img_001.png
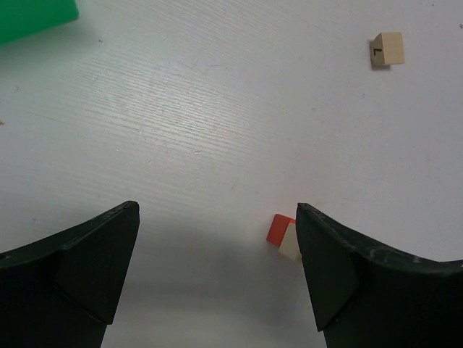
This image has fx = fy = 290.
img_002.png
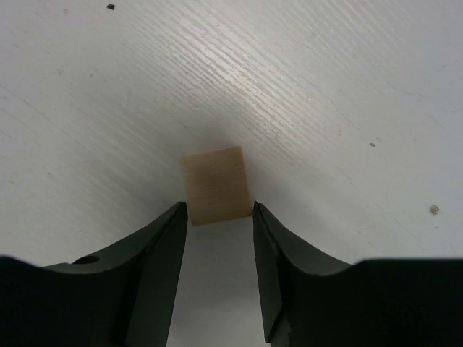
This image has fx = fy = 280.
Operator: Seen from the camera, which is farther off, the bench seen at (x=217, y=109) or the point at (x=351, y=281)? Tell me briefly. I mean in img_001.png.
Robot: That would be the bench seen at (x=217, y=109).
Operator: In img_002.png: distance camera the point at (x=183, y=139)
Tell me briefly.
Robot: Looks like 14.6 cm.
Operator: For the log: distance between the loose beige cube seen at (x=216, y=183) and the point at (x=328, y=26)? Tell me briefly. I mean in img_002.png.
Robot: Straight line: 9.5 cm.
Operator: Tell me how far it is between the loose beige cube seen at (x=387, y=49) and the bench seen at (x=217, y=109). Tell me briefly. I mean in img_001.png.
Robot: About 20.4 cm apart.
